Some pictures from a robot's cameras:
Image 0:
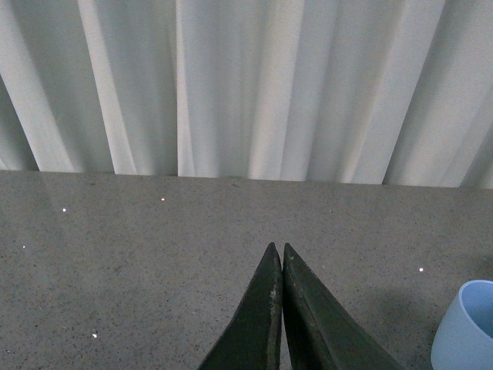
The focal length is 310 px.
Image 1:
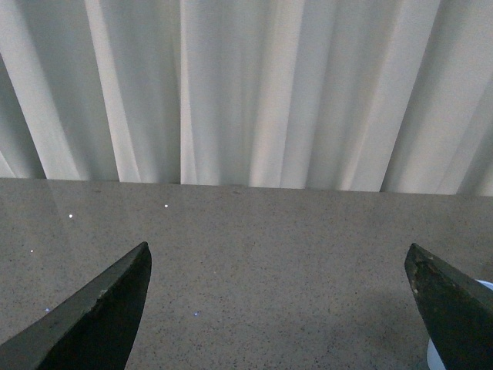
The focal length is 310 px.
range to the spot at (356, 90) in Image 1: 0.569 meters
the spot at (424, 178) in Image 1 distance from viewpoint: 0.642 meters
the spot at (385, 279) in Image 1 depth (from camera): 0.448 meters
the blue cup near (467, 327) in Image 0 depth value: 0.269 meters
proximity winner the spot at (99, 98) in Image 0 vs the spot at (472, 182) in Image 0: the spot at (99, 98) in Image 0
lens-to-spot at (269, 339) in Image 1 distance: 0.363 meters
